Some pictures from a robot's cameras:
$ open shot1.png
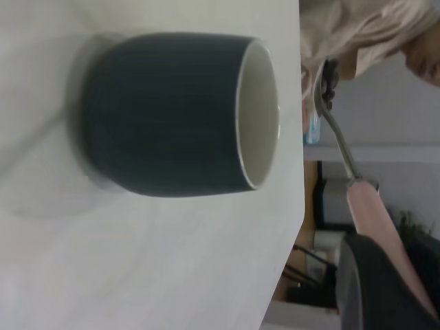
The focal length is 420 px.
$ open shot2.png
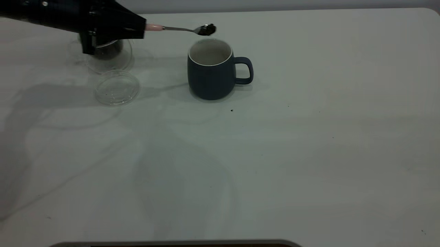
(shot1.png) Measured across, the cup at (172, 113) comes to 11 cm.
